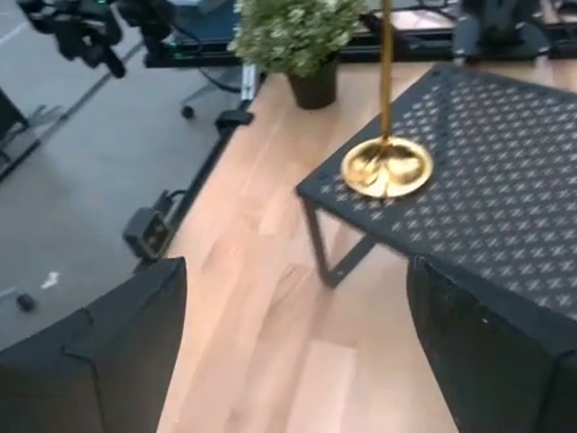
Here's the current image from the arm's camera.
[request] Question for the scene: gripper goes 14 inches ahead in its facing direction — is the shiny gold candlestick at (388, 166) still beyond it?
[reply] No
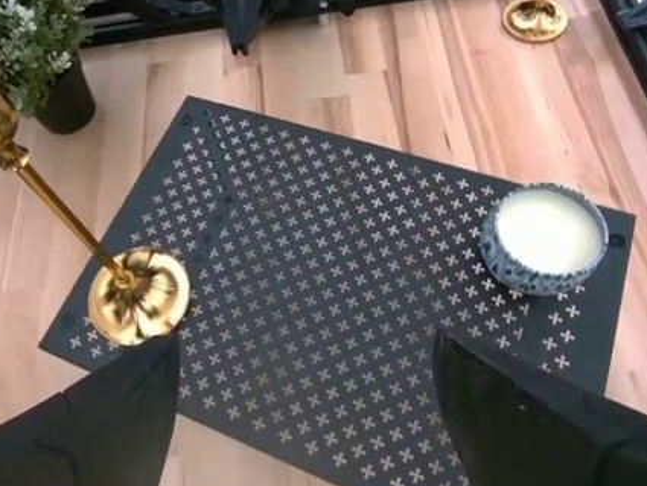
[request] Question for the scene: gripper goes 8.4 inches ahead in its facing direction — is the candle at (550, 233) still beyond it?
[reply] No
